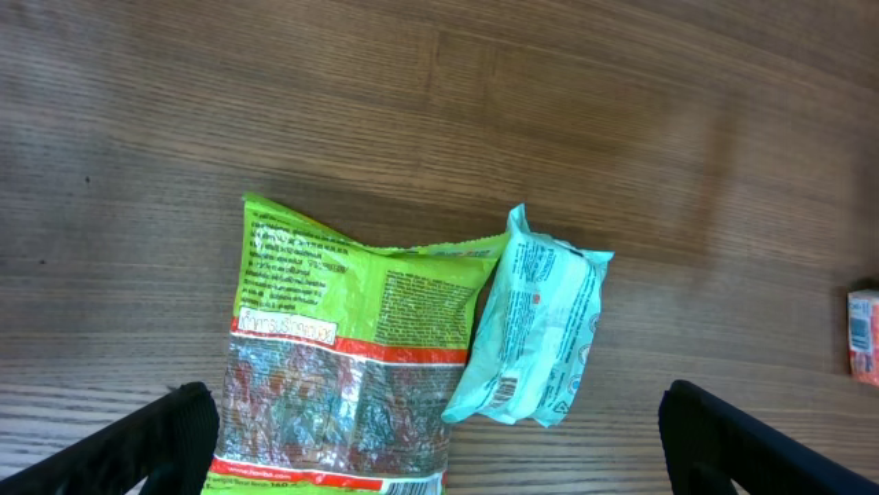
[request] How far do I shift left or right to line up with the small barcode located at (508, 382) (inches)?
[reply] The horizontal offset in the image from the tool tip to the small barcode located at (508, 382) is 1.5 in right.
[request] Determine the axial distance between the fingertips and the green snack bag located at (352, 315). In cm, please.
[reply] Moving straight along its axis, the tool tip reaches the level of the green snack bag located at (352, 315) after 12.0 cm.
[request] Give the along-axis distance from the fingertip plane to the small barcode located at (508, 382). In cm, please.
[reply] Moving straight along its axis, the tool tip reaches the level of the small barcode located at (508, 382) after 11.7 cm.
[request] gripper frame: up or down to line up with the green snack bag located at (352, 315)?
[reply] In the end effector's frame, the vertical direction toward the green snack bag located at (352, 315) is down.
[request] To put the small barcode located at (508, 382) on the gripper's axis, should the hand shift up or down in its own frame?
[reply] For pointing at the small barcode located at (508, 382), the required vertical shift in the gripper's own frame is down.
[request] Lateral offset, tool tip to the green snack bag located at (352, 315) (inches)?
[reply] The arm's lateral step to align the jaws with the green snack bag located at (352, 315) is 1.8 in left.
